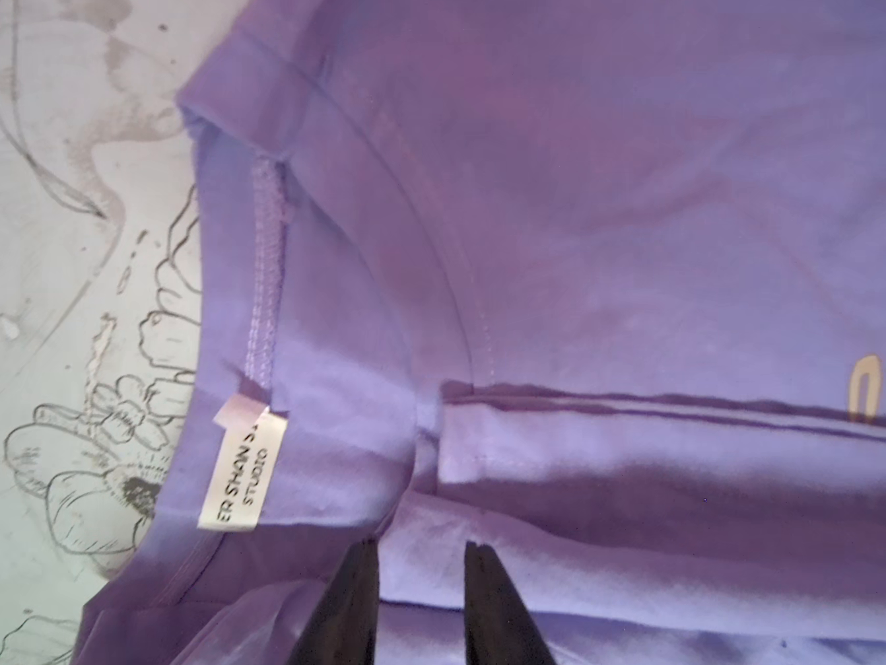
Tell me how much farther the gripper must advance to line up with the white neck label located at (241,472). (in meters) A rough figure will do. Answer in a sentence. The approach-axis offset between the TCP and the white neck label located at (241,472) is 0.04 meters.
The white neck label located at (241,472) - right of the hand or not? No
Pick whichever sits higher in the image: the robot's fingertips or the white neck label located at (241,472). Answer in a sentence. The white neck label located at (241,472) is higher in the image.
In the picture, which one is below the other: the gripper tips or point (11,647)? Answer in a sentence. Point (11,647) appears below the gripper tips in the picture.
